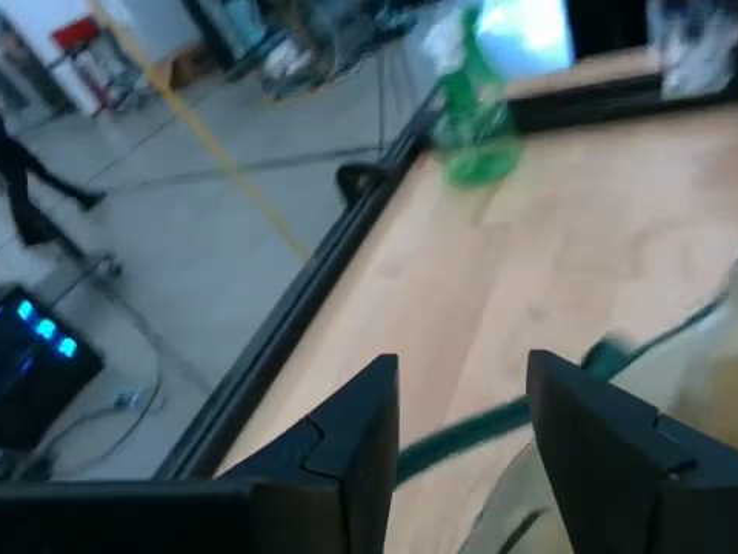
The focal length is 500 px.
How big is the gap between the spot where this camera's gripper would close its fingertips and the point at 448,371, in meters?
0.251

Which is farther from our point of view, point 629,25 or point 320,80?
point 320,80

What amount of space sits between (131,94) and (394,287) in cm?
693.1

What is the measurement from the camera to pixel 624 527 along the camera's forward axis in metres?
0.064

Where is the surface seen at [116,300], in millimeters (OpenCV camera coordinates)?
(-1361, 131, 2821)

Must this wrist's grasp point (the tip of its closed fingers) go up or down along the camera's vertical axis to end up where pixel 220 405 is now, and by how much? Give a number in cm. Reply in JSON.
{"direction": "down", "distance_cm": 8.0}

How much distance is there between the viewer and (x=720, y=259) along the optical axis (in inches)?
12.68

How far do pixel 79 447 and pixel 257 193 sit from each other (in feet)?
5.708

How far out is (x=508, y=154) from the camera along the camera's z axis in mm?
512

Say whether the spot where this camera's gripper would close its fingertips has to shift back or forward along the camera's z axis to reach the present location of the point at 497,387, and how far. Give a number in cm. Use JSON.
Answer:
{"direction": "forward", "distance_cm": 21.5}

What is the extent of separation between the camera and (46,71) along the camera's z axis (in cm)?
574.7

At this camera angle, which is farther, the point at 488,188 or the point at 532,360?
the point at 488,188

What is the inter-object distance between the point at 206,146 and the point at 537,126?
4.242 metres

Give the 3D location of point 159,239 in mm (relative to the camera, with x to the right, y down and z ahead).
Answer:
(-1305, -235, 3249)

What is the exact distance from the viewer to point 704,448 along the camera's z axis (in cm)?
6.0

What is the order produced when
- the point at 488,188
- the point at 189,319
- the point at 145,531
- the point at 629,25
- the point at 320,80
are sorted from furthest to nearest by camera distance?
1. the point at 320,80
2. the point at 189,319
3. the point at 629,25
4. the point at 488,188
5. the point at 145,531

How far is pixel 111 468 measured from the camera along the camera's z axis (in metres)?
1.790

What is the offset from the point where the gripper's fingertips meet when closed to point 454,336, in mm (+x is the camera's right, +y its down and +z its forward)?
(46, 25, 266)

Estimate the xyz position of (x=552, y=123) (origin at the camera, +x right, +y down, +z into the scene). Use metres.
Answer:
(0.206, -0.171, 0.539)

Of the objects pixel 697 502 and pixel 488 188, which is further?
pixel 488 188

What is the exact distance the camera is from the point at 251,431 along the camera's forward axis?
38.9 centimetres

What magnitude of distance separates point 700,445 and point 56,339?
256.3cm

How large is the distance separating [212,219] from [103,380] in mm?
1226

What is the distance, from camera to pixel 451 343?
0.370 m

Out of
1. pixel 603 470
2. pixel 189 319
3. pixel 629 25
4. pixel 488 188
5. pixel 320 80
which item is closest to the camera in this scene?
pixel 603 470

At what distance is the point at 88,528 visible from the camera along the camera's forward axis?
0.038 metres

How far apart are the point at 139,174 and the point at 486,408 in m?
4.823
